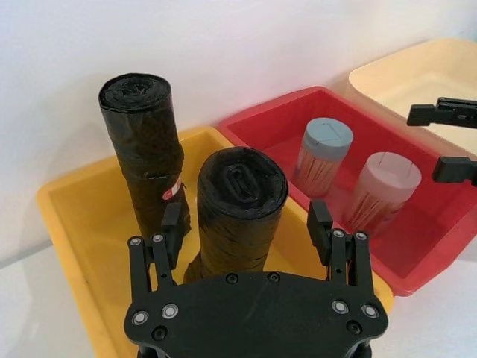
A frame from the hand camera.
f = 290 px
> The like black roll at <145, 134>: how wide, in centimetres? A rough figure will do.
5 centimetres.
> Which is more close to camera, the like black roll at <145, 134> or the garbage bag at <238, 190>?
The garbage bag.
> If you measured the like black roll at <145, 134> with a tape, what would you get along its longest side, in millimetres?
123 millimetres.
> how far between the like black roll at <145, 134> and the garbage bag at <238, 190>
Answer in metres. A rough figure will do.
0.08 metres.
